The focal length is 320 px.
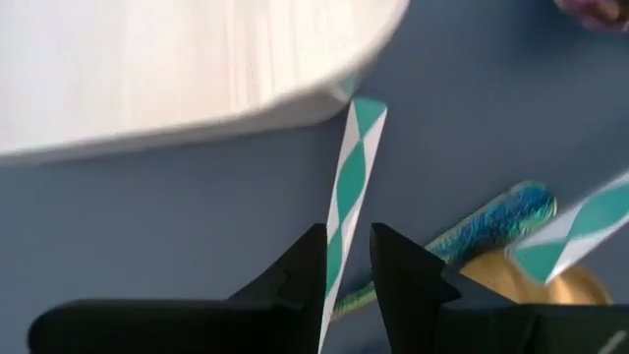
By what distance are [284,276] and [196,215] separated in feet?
0.30

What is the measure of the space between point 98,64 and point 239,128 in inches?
2.88

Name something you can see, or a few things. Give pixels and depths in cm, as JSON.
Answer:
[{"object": "gold spoon", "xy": [576, 288], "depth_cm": 10.5}, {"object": "silver utensil handle", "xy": [346, 197], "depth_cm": 12.9}]

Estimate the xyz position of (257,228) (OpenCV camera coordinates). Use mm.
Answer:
(-27, 22, 143)

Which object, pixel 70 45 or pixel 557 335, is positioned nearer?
pixel 557 335

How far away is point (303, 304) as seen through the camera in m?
0.06

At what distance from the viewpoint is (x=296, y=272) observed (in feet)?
0.23

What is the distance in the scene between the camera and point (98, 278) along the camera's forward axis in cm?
15.1

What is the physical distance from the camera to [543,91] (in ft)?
0.42

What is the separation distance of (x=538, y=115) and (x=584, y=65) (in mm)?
26

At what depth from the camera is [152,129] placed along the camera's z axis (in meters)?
0.14

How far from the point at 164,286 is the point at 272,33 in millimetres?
125

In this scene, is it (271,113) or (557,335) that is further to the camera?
(271,113)

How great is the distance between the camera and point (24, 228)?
15.5cm

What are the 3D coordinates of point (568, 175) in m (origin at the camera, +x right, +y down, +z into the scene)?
(0.103, -0.002, 0.129)

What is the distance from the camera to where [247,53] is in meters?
0.14

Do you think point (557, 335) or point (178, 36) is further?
point (178, 36)

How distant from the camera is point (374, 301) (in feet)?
0.45
